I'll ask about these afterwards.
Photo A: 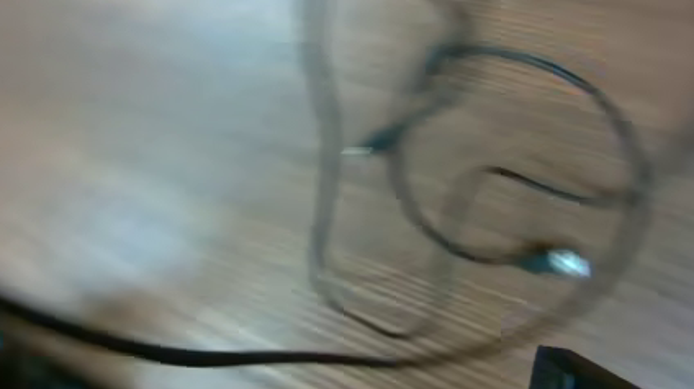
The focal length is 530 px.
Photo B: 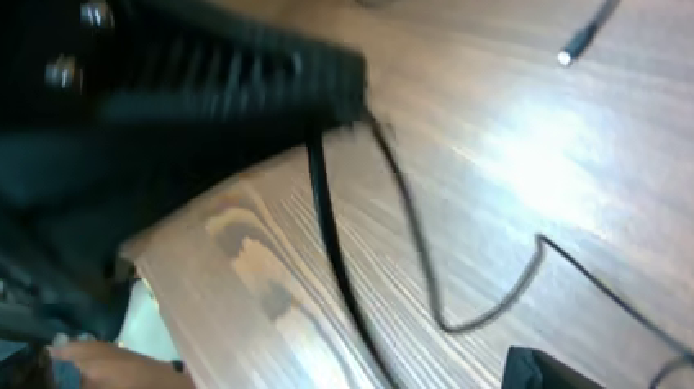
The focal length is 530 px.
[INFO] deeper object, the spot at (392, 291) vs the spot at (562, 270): The spot at (392, 291).
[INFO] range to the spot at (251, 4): 30.5 inches.
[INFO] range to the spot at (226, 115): 4.1 inches.
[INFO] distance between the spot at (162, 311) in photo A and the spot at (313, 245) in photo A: 6.4 inches.
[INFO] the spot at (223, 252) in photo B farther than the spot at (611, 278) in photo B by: 11.5 inches.
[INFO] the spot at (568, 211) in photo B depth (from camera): 18.1 inches.
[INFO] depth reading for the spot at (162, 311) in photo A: 17.4 inches.
